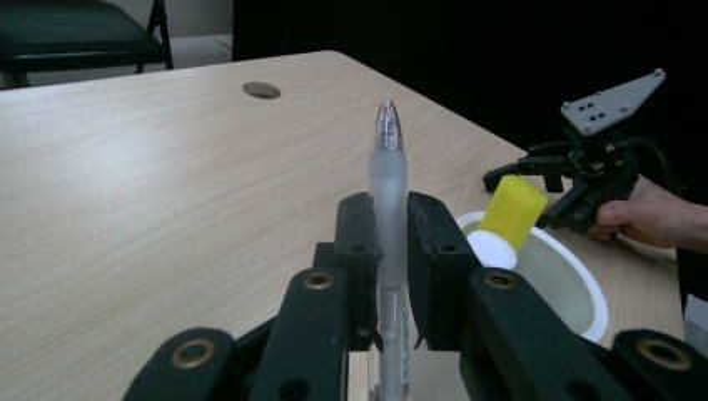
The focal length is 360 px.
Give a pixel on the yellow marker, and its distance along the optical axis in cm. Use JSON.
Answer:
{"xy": [511, 211], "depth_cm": 17.8}

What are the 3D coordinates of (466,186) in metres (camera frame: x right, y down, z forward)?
(0.132, -0.017, 0.425)

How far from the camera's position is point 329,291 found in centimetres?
6.8

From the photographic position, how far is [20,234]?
0.763 feet

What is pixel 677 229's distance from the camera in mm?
348

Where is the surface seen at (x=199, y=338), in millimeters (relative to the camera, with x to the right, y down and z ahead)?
(-25, 23, 59)

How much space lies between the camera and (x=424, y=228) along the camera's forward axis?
0.086 meters

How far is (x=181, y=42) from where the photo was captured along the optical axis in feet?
5.291

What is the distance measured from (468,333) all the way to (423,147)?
1.349ft

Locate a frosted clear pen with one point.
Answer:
[388, 177]

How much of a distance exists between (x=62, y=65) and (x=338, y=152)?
3.044 feet

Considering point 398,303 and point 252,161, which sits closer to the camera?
point 398,303

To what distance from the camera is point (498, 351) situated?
0.059 meters

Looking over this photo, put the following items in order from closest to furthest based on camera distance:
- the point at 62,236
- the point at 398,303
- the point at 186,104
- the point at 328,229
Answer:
the point at 398,303 < the point at 62,236 < the point at 328,229 < the point at 186,104

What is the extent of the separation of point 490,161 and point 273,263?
0.347 meters

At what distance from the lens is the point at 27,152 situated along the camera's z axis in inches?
11.31

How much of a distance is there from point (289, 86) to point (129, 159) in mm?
254

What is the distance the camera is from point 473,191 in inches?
16.54

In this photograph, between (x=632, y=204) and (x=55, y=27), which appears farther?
(x=55, y=27)
